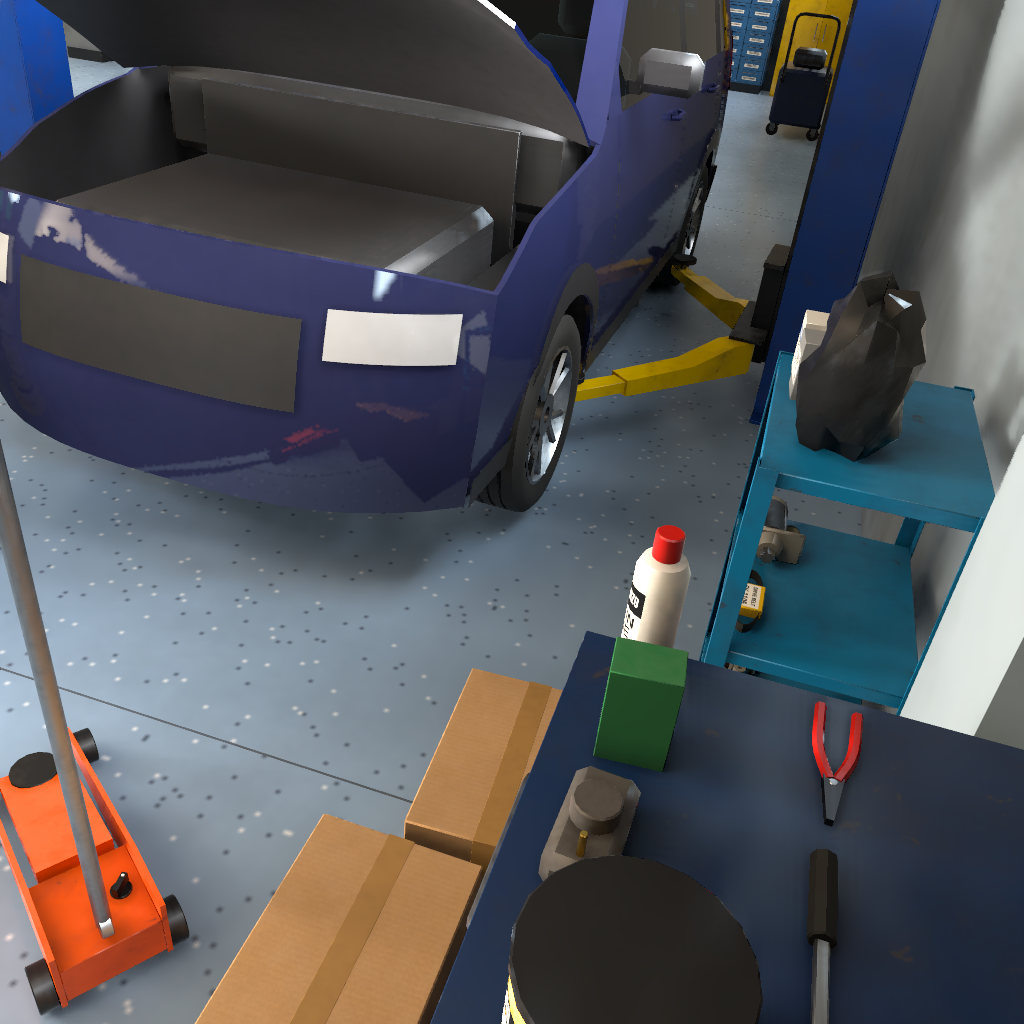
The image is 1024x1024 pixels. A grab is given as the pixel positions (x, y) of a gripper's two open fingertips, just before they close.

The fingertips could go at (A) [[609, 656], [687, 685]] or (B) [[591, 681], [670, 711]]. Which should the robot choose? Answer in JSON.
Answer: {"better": "A", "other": "finger_hits_object"}

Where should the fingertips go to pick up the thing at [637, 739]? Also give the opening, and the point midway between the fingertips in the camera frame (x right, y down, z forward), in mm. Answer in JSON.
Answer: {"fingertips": [[602, 678], [684, 698]], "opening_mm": 90, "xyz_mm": [142, 191, 1022]}

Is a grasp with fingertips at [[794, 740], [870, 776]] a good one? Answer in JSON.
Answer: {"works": true}

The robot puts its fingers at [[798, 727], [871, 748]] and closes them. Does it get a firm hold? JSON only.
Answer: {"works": true}

